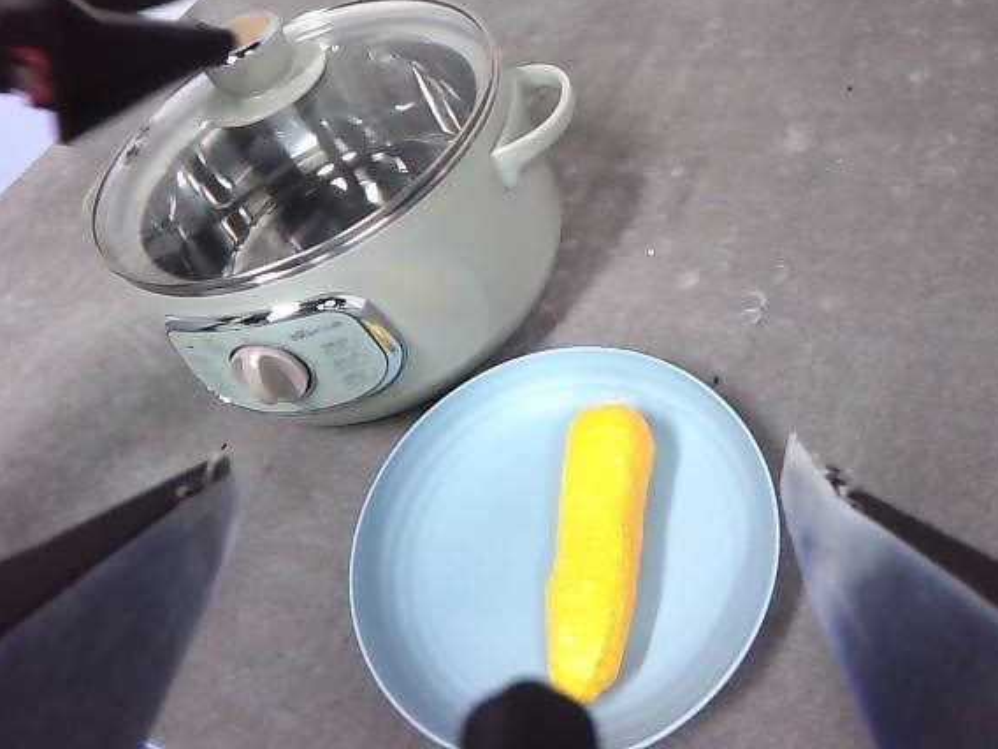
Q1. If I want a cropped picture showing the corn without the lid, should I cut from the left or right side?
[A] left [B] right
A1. A

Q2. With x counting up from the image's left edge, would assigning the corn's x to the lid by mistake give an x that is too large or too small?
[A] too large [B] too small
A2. A

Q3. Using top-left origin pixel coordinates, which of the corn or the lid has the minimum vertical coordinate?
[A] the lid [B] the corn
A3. A

